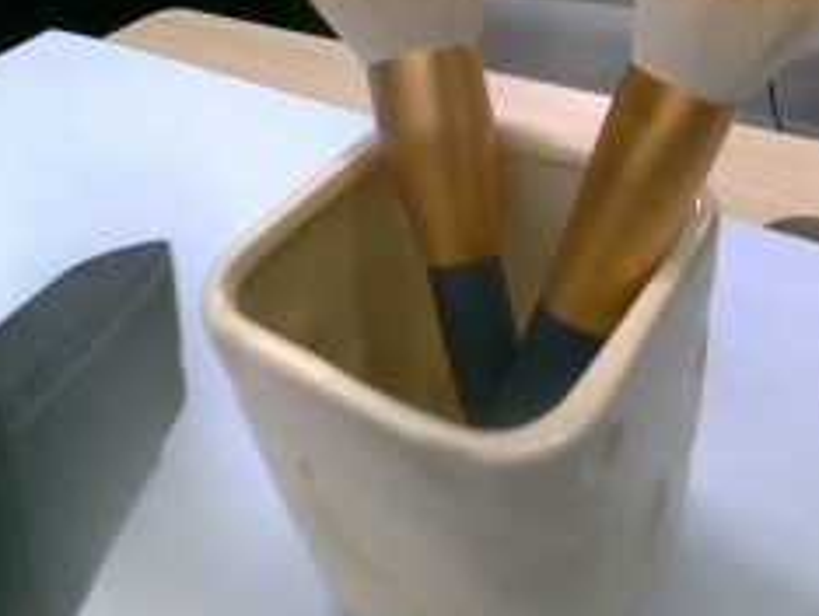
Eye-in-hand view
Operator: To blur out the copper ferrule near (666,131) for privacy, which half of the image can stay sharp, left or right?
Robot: left
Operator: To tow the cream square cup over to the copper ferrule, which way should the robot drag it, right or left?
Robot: right
